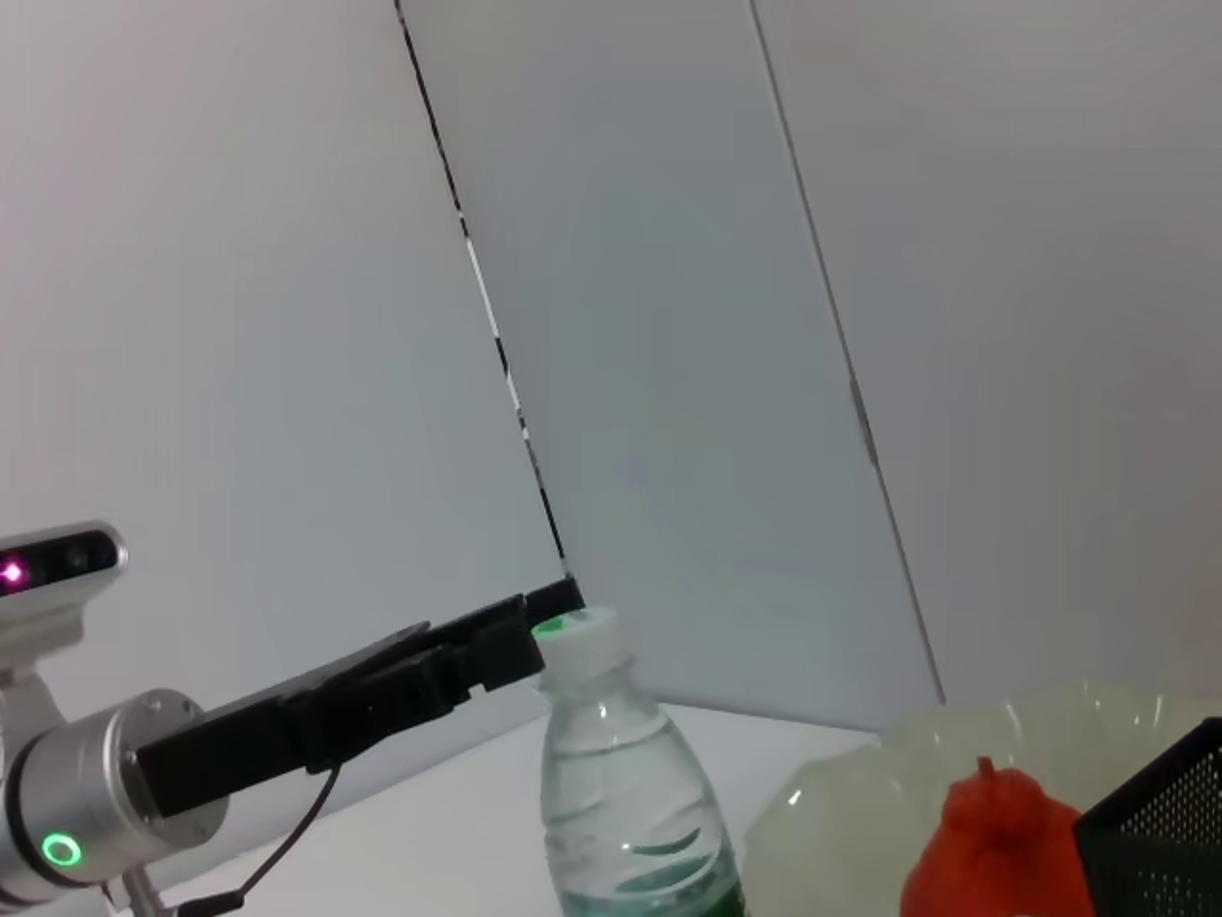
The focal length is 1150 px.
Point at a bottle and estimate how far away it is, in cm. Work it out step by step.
Position in the image: (621, 784)
Edges: (541, 786), (695, 755)
Apparent size = √((695 - 541)² + (786 - 755)²) = 157 px
Real size ≈ 5.4 cm
Distance = focal length · real size / apparent size = 1150 · 5.4 / 157 = 39.6 cm
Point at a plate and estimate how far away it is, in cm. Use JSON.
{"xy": [860, 805], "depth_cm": 51.3}
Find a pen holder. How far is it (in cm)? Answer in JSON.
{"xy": [1165, 824], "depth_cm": 31.3}
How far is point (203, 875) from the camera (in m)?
0.829
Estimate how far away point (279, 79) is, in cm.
91.4
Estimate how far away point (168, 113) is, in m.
0.868
